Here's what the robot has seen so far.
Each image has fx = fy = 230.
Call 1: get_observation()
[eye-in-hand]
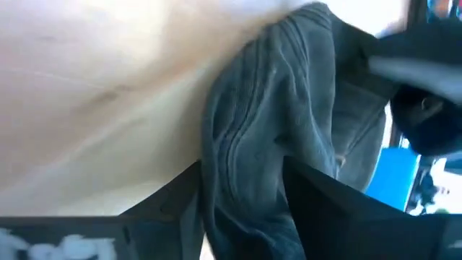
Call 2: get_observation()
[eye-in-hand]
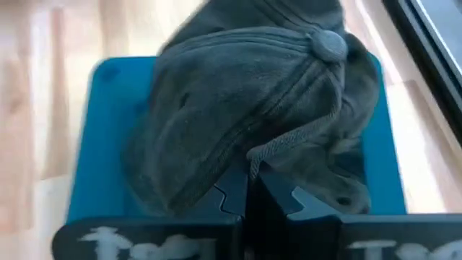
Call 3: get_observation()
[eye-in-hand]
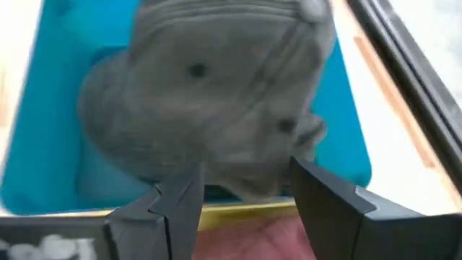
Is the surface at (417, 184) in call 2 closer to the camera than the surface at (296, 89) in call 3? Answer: No
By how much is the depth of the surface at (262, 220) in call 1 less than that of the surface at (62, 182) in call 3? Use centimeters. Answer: 8.1 centimeters
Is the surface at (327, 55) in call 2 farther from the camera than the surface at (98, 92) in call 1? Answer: Yes
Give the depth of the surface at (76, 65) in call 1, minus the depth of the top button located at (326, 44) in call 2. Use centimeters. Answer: -3.3 centimeters
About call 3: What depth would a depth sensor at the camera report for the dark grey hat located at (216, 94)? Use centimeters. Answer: 11.3 centimeters
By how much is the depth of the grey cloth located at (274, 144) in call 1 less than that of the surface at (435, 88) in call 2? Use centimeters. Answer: 13.5 centimeters
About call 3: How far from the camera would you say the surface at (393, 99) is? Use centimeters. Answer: 27.1 centimeters
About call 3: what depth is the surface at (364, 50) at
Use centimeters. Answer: 28.9 centimeters
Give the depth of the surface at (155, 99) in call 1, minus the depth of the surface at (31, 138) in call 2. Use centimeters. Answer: -20.2 centimeters
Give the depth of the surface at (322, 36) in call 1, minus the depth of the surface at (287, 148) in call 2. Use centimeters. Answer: 3.2 centimeters
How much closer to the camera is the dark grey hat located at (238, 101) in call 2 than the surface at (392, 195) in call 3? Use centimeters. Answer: 13.7 centimeters
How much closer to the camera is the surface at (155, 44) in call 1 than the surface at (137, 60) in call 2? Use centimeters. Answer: 15.8 centimeters
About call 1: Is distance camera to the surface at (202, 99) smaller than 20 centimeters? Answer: Yes
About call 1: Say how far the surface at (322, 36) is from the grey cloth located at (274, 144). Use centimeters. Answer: 6.9 centimeters
